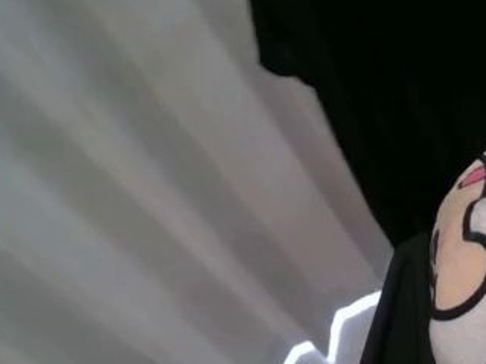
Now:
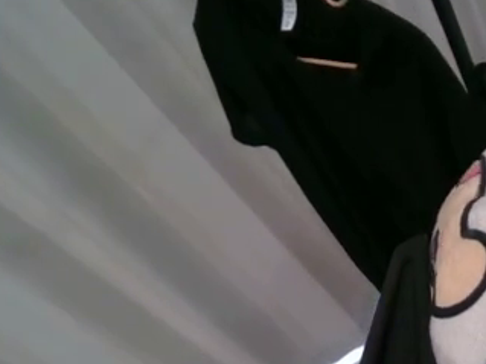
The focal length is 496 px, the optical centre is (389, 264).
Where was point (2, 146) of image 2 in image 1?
[28, 30]
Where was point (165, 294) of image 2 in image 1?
[183, 213]
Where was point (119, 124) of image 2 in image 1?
[154, 23]
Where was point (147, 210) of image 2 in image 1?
[173, 123]
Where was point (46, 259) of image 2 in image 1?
[65, 160]
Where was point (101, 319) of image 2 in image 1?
[116, 229]
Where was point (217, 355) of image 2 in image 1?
[228, 283]
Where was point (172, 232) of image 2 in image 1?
[198, 149]
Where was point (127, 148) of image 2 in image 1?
[159, 52]
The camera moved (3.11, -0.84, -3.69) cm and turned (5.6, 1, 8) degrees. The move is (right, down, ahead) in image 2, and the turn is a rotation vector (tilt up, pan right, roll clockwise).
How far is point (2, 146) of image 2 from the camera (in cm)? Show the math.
Same point in image 1: (28, 30)
Lens distortion: too large to triangulate
Depth by eye ≈ 72.4 cm
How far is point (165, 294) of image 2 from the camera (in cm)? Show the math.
Same point in image 1: (183, 213)
Lens distortion: small
Without the rotation = (183, 213) rotated by (-5.6, -1, -8) degrees = (172, 291)
Shift in x = 172 − 165 = 7 px, too small to triangulate
Depth by eye ≈ 98.7 cm
